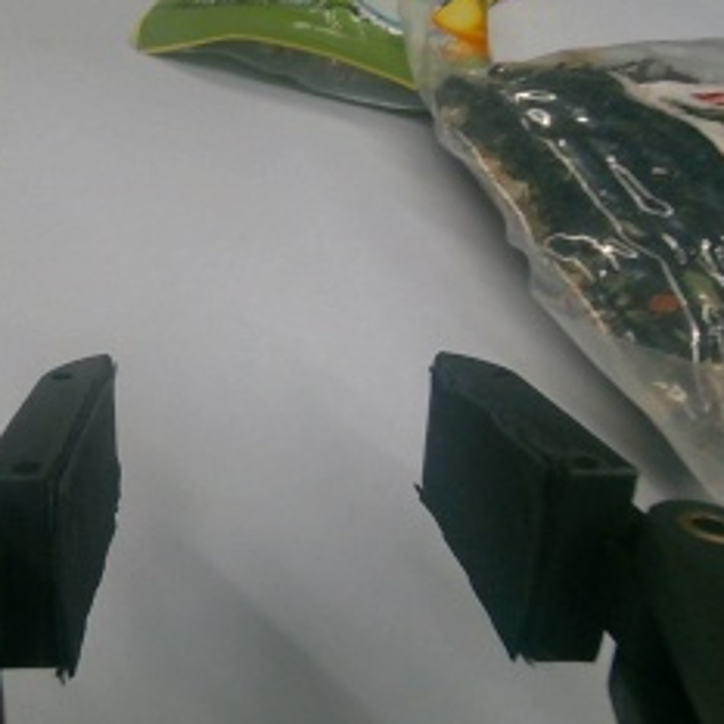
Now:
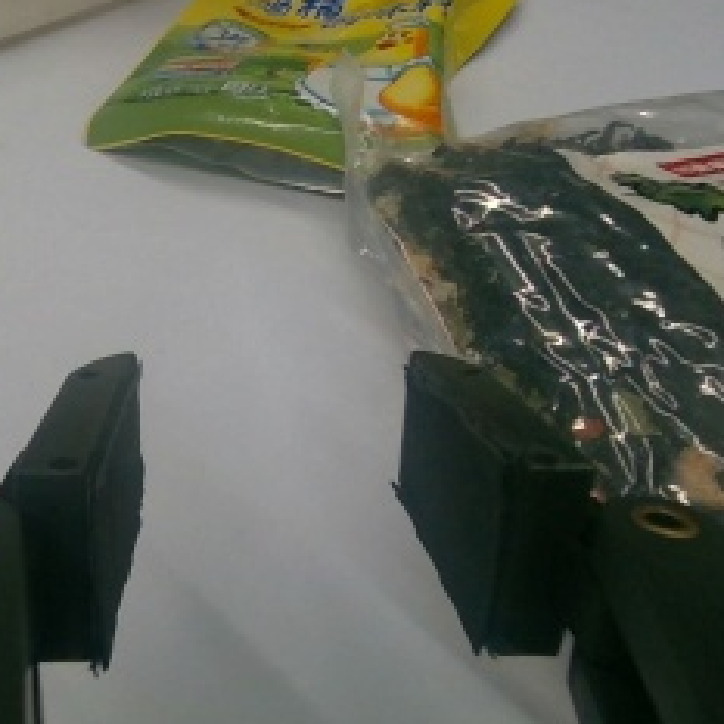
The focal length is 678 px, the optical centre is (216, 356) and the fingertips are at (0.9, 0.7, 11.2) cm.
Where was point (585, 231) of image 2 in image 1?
[648, 139]
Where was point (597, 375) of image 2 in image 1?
[669, 258]
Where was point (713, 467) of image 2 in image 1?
out of view
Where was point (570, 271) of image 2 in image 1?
[637, 172]
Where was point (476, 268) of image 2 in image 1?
[549, 169]
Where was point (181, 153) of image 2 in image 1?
[239, 60]
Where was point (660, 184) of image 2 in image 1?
[701, 109]
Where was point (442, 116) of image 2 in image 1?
[488, 41]
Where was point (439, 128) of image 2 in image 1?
[486, 52]
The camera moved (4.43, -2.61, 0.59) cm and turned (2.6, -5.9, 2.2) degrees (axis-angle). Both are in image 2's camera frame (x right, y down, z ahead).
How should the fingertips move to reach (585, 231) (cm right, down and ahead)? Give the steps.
Same point in image 1: (648, 139)
Lens distortion: small
With the camera's turn undone = (648, 139) rotated by (-2.6, 5.9, -2.2) degrees = (737, 139)
Disparity in x = 737 − 585 = 152 px
Pixels from centre = 737 − 216 = 521 px
Depth = (focal length × move right − pixels from centre × move ahead) / disparity = (678 × 4.43 − 521 × 0.59) / 152 = (3003.54 − 307.39) / 152 = 2696.15 / 152 = 17.7 cm
Right of the camera = (x − centre x) × depth / focal length = (585 − 216) × 17.7 / 678 = 9.6 cm
Down from the camera = (y − centre y) × depth / focal length = (231 − 356) × 17.7 / 678 = -3.3 cm
Offset = (right, down, depth) − fingertips = (9.6, -3.3, 17.7) − (0.9, 0.7, 11.2) = (8.7, -4.0, 6.5) cm
Between the fingers? no
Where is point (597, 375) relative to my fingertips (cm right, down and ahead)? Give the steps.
Same point in image 1: (669, 258)
Lens distortion: small
With the camera's turn undone = (669, 258) rotated by (-2.6, 5.9, -2.2) degrees = (770, 263)
Disparity in x = 770 − 597 = 173 px
Pixels from centre = 770 − 216 = 554 px
Depth = (focal length × move right − pixels from centre × move ahead) / disparity = (678 × 4.43 − 554 × 0.59) / 173 = (3003.54 − 326.86) / 173 = 2676.68 / 173 = 15.5 cm
Right of the camera = (x − centre x) × depth / focal length = (597 − 216) × 15.5 / 678 = 8.7 cm
Down from the camera = (y − centre y) × depth / focal length = (375 − 356) × 15.5 / 678 = 0.4 cm
Offset = (right, down, depth) − fingertips = (8.7, 0.4, 15.5) − (0.9, 0.7, 11.2) = (7.8, -0.3, 4.3) cm
Between the fingers? no
